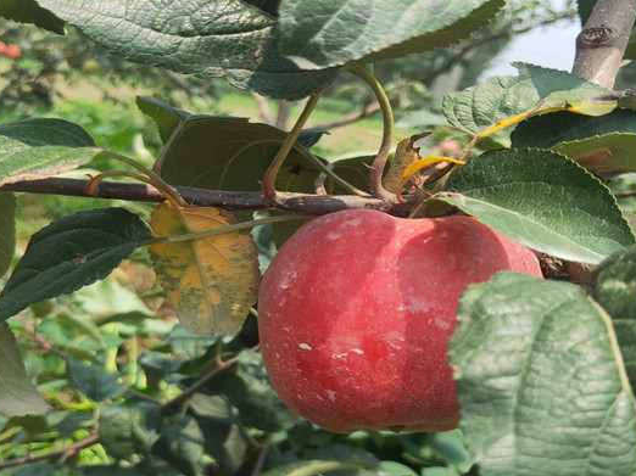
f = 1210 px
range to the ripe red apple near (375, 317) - 35.2 cm
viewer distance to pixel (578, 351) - 28.5 cm
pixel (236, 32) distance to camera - 33.1 cm
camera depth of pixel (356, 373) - 35.8 cm
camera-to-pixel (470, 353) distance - 28.1 cm
